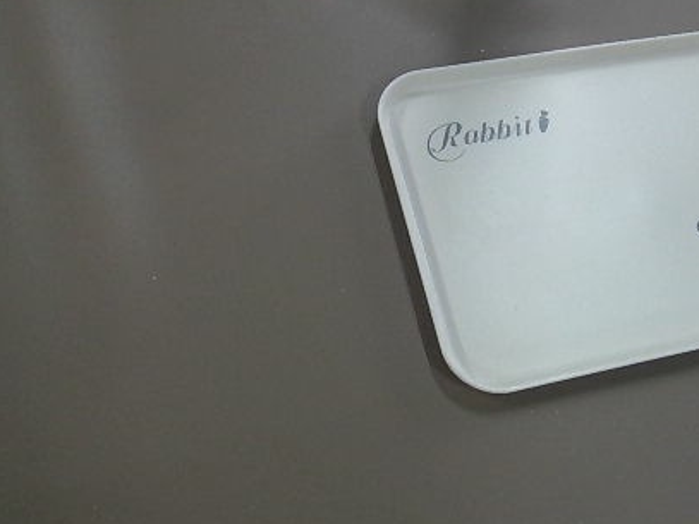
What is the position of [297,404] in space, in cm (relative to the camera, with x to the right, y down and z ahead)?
(-2.9, 8.0, 44.7)

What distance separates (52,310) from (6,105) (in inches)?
5.52

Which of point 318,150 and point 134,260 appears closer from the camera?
point 134,260

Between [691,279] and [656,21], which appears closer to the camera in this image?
[691,279]

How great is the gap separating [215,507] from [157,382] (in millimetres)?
77

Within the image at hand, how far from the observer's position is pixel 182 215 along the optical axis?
1.611 ft

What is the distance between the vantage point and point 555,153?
523 millimetres

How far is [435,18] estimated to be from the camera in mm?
564

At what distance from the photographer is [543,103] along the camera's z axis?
0.538m

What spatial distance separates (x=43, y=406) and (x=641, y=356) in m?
0.341

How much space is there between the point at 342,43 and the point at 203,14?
9.4 centimetres

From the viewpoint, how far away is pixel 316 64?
1.776 ft

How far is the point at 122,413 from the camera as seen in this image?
44.1cm

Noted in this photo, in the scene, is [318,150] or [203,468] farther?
[318,150]

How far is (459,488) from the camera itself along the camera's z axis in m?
0.433

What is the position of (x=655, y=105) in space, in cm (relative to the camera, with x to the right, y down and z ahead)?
(21.0, -10.8, 54.4)

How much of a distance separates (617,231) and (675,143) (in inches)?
3.29

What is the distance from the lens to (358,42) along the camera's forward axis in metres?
0.551

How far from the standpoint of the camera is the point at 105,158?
19.82 inches

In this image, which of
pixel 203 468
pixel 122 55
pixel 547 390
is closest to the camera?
pixel 203 468

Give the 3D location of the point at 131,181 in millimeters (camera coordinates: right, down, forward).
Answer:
(-131, -48, 499)

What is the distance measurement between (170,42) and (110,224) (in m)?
0.135

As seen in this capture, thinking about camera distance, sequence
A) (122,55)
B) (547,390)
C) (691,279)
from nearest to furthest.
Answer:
(547,390), (691,279), (122,55)
